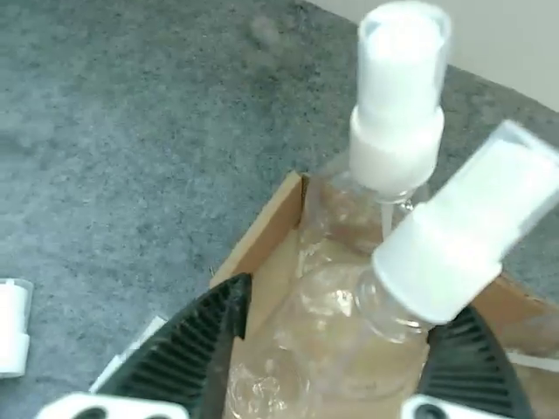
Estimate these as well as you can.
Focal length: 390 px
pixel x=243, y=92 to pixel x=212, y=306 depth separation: 6 in
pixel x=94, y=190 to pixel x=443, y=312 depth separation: 5 in
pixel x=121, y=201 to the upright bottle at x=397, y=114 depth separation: 5 in
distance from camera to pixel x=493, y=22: 9 in
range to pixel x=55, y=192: 8 in
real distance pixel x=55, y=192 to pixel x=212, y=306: 6 in
